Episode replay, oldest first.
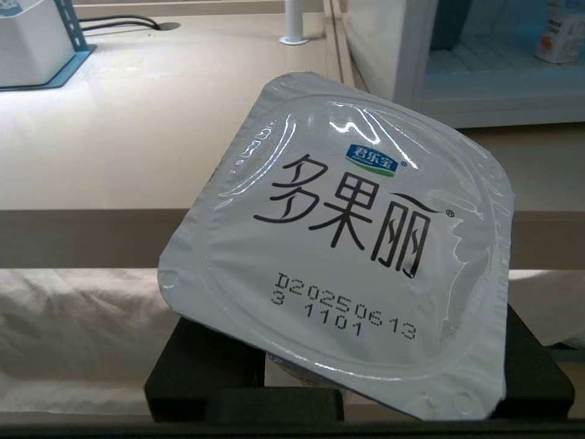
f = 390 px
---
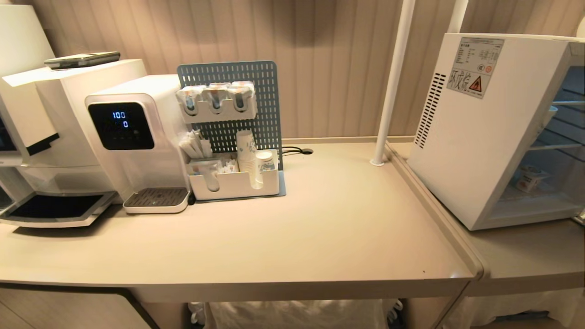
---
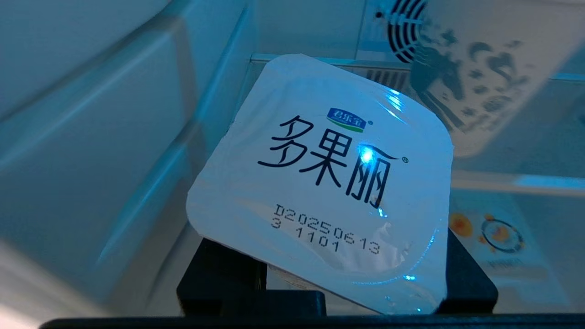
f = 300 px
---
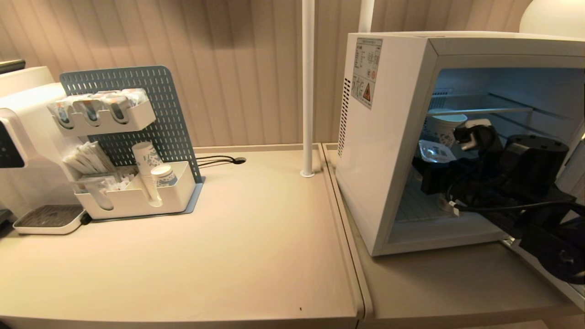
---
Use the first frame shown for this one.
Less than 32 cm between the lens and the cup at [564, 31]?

No.

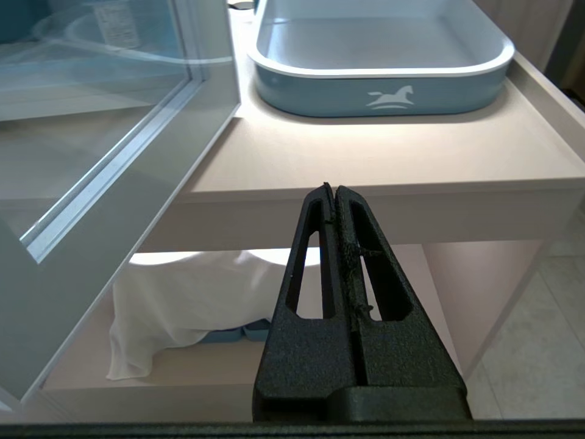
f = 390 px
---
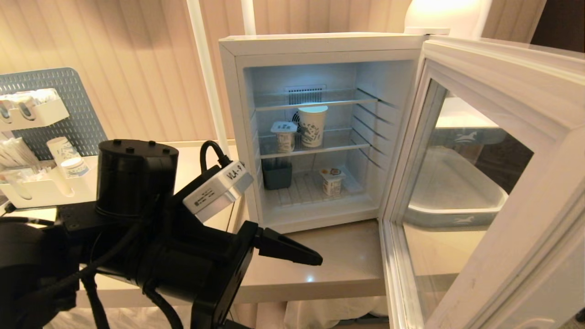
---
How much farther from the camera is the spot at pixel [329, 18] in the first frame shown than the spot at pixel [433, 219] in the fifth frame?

34.1 cm.

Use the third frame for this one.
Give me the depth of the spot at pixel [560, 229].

Approximately 26.7 cm.

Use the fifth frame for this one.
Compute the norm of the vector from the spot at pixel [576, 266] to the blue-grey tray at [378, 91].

Approximately 134.3 cm.

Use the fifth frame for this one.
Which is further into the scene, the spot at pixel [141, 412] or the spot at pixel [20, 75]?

The spot at pixel [141, 412].

